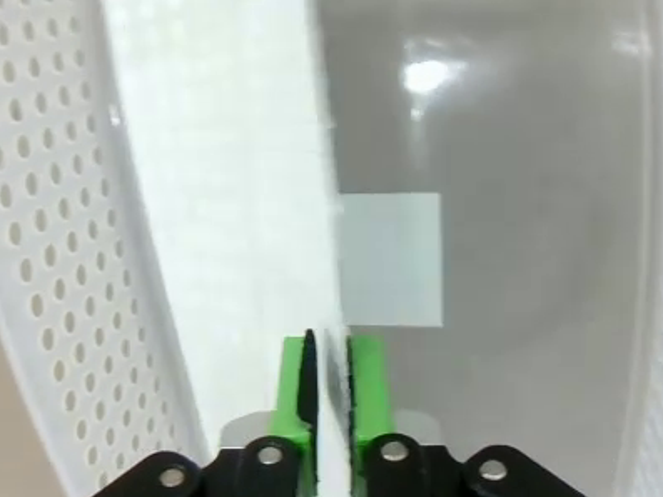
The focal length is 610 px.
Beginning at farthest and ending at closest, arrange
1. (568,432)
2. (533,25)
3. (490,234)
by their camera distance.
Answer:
(568,432) > (490,234) > (533,25)

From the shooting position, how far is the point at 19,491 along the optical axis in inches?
12.74

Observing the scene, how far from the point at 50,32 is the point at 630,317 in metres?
0.222

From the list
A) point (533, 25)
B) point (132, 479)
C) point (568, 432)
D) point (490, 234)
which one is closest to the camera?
point (132, 479)

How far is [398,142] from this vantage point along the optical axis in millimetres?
191

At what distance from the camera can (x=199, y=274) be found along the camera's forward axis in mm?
225

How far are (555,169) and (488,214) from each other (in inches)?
1.04

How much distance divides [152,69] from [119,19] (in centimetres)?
2.3

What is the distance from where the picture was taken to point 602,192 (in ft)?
0.601

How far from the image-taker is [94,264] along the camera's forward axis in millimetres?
205

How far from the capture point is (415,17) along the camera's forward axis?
0.576 ft

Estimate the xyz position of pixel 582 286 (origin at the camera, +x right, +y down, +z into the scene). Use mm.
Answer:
(86, 14, 197)

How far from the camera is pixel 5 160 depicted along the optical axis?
0.533 ft

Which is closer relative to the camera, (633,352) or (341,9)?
(341,9)

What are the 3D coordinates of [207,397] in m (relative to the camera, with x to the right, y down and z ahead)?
(-0.052, 0.064, 0.249)

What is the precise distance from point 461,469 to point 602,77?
0.131 m

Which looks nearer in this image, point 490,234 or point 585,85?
point 585,85

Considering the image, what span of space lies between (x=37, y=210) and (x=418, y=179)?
123 mm

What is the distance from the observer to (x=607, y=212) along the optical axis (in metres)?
0.185

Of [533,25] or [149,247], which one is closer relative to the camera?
[533,25]

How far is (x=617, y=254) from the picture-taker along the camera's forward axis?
190mm

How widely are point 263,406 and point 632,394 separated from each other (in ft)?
0.478

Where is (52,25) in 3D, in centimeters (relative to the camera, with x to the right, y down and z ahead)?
(-9.3, -7.3, 17.8)
